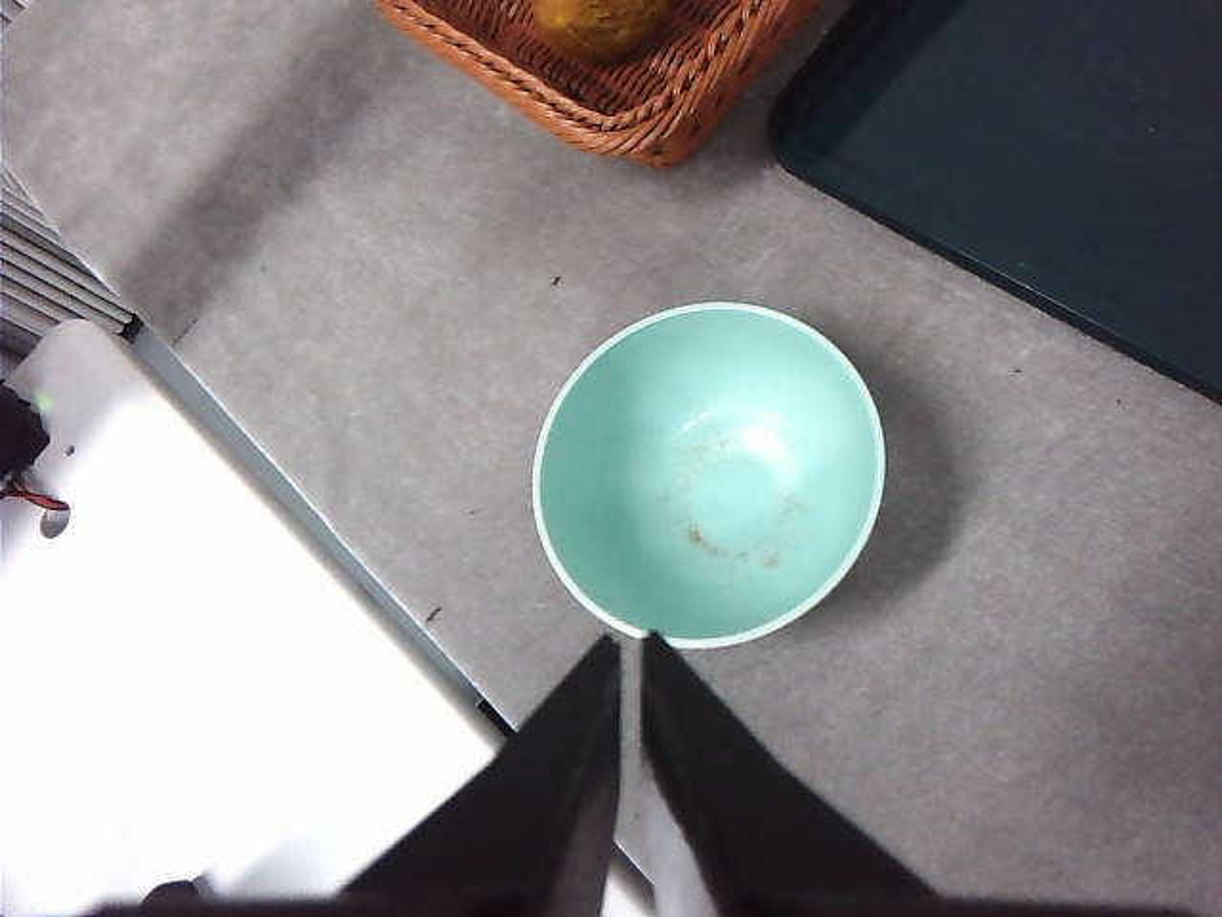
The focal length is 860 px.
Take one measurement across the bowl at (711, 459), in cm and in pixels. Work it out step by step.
Actual span ≈ 12.3 cm
Edges: (547, 555), (868, 395)
Apparent span = √((868 − 547)² + (555 − 395)²) = 359 px
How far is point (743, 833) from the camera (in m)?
0.073
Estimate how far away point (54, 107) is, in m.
0.560
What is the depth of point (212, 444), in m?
0.432
